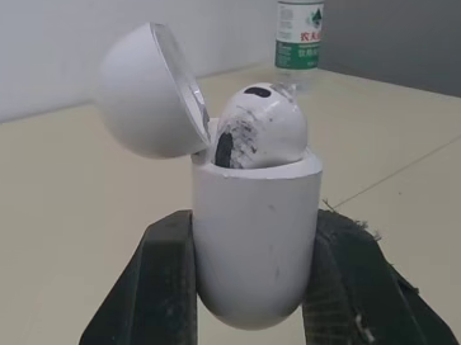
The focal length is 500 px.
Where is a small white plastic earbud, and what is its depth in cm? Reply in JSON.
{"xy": [263, 126], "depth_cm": 7.4}
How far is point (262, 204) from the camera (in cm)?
7.4
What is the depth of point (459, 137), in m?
0.554
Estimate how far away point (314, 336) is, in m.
0.079
